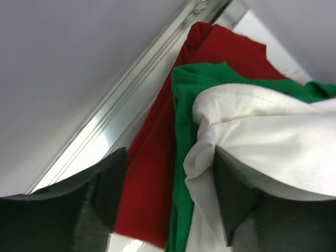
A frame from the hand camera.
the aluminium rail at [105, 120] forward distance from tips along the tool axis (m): 0.05
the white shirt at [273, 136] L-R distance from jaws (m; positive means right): 0.07
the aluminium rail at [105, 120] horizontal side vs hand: left
